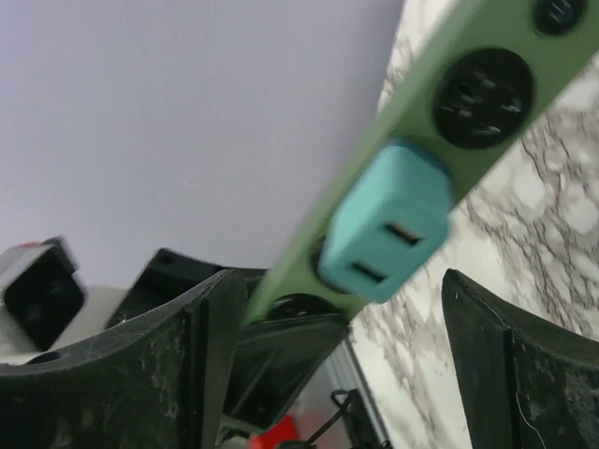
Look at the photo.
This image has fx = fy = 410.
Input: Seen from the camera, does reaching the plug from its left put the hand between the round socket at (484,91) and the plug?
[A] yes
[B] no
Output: B
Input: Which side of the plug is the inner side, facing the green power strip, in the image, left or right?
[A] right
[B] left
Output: A
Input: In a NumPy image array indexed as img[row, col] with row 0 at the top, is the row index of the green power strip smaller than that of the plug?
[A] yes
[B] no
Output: A
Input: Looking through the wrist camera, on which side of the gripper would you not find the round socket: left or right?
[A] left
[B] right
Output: A
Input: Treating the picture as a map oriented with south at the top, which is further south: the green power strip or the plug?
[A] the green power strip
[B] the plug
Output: A
